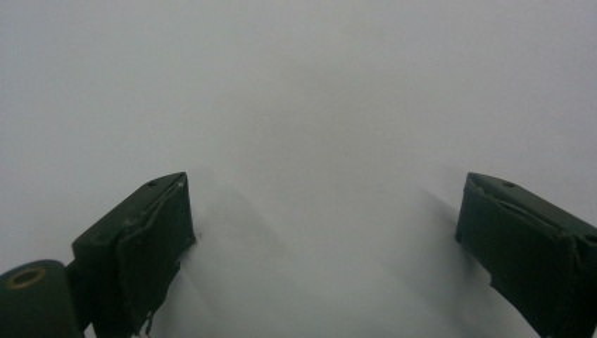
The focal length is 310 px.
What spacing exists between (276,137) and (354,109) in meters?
0.035

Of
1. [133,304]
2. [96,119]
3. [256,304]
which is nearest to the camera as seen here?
[133,304]

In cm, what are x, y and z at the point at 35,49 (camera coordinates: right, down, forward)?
(-12.4, -5.6, 14.4)

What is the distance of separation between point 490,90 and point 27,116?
7.78 inches

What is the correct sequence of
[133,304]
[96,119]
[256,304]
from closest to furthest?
[133,304] → [256,304] → [96,119]

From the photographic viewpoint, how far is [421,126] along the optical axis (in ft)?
0.395

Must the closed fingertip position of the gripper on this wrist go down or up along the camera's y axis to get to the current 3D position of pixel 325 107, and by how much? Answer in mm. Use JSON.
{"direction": "up", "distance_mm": 32}

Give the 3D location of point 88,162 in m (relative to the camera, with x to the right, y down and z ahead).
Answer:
(-0.083, -0.002, 0.120)

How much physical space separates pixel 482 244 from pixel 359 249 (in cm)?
4.1

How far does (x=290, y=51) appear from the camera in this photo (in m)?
0.142

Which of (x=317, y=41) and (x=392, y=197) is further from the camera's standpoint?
(x=317, y=41)

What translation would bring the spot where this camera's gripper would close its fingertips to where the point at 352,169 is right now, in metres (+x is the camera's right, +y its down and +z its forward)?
(0.012, -0.006, 0.005)

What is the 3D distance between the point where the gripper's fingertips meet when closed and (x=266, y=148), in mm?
27

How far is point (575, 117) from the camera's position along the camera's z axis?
0.399 feet

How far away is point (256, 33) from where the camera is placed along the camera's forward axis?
0.483ft

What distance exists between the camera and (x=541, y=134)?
0.118 metres

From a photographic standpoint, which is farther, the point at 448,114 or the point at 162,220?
the point at 448,114

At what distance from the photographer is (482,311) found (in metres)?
0.098

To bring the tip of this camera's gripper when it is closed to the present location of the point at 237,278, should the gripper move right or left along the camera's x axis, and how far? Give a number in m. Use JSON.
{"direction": "left", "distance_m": 0.029}

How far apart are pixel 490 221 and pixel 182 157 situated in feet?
0.343

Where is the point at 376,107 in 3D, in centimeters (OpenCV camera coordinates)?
(3.3, -2.5, 12.8)

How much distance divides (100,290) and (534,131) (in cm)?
14.9

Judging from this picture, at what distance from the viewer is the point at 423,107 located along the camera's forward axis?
0.124m

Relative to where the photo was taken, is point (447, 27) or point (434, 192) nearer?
point (434, 192)

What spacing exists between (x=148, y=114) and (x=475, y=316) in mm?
143

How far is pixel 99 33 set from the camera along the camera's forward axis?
14.9cm

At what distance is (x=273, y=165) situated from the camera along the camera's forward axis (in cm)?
11.8
